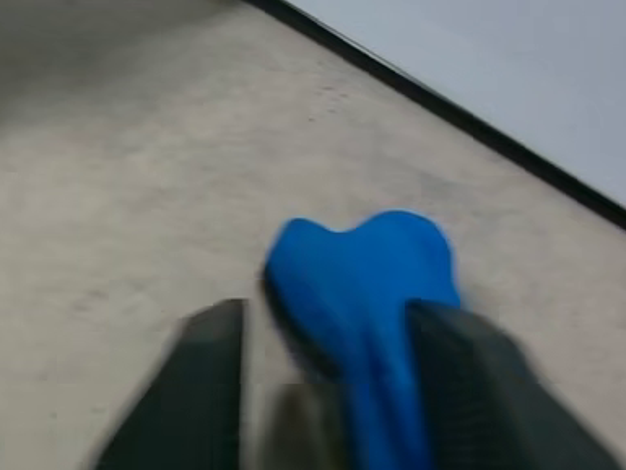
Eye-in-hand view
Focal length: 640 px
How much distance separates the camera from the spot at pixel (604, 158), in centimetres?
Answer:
Approximately 17.7cm
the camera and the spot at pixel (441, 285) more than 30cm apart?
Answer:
No
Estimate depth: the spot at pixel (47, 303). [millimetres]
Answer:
Approximately 135mm
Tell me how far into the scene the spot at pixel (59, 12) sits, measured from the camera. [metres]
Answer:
Approximately 0.212m
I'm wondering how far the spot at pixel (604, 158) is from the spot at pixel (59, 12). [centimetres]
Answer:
Approximately 17.6cm
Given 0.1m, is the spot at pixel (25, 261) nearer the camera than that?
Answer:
No
